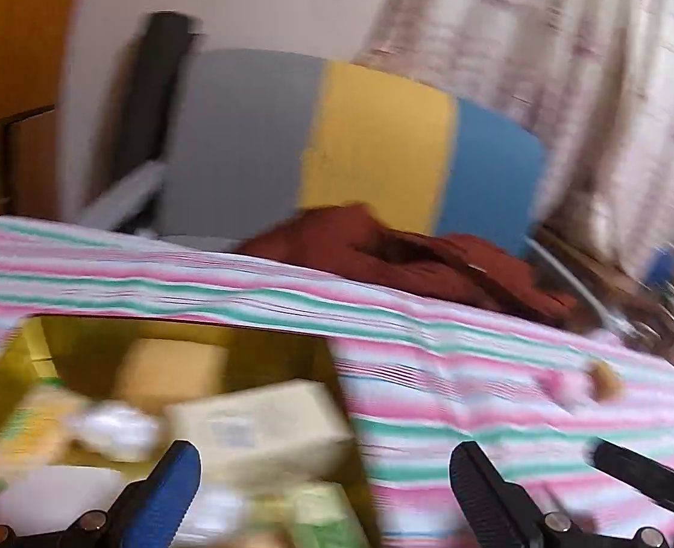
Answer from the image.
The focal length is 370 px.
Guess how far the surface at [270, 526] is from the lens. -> 176 millimeters, roughly.
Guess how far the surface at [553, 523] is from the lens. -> 60 millimeters, roughly.
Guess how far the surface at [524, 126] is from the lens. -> 1158 millimeters, roughly.
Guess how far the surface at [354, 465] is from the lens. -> 201 millimeters, roughly.
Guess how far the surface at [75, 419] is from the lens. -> 186 millimeters, roughly.
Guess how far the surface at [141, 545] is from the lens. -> 58 millimeters, roughly.
